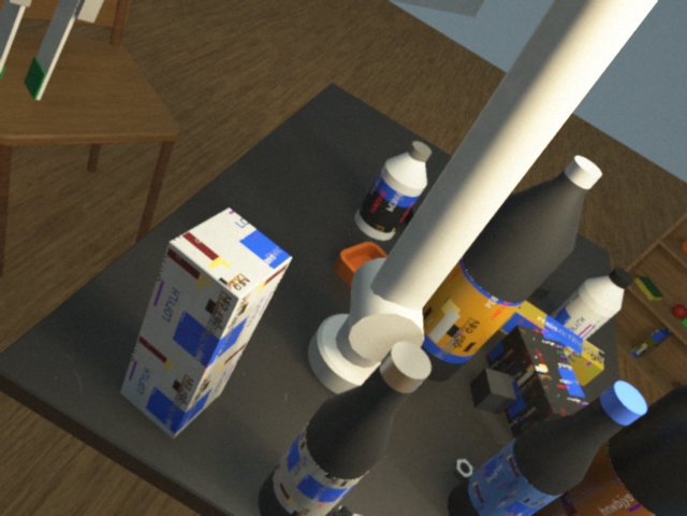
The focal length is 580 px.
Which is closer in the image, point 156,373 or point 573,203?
point 156,373

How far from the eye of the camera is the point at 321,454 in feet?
1.40

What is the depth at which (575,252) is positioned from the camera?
3.686 ft

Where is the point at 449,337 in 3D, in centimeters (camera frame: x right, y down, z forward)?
(12.2, 9.1, 66.3)

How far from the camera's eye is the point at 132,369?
50.3 cm

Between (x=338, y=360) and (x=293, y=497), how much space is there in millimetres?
181

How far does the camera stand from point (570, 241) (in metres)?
0.58

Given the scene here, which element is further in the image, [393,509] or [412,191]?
[412,191]

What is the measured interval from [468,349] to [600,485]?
0.665 ft

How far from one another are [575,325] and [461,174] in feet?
1.56

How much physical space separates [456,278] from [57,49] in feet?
1.44

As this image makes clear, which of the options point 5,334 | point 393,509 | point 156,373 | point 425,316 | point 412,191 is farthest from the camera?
point 5,334

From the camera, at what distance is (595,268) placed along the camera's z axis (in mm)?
1110

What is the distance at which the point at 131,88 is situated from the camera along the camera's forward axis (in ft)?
4.96

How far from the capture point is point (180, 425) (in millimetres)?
510

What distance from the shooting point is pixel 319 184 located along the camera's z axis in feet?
2.98

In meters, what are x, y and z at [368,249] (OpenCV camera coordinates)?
(0.036, -0.011, 0.821)
